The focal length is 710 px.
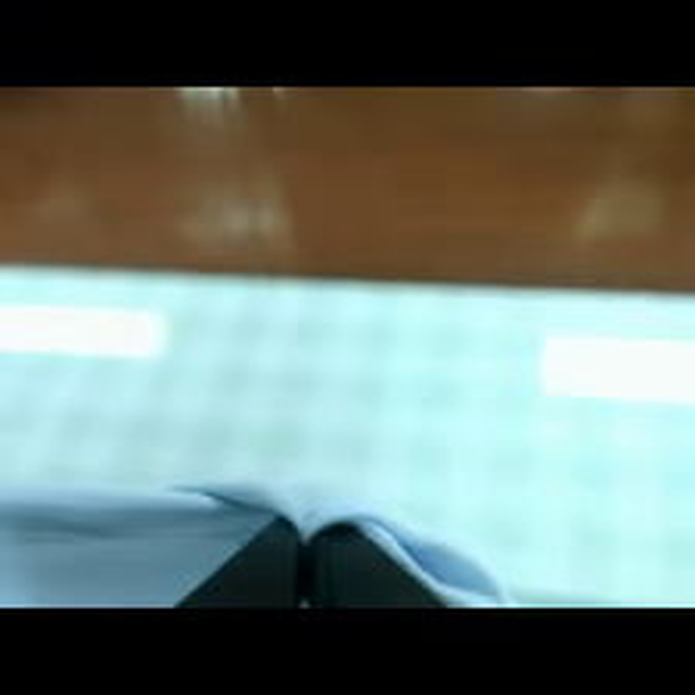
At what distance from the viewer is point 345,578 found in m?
0.151

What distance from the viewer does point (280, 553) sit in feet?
0.534

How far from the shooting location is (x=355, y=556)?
0.159 metres
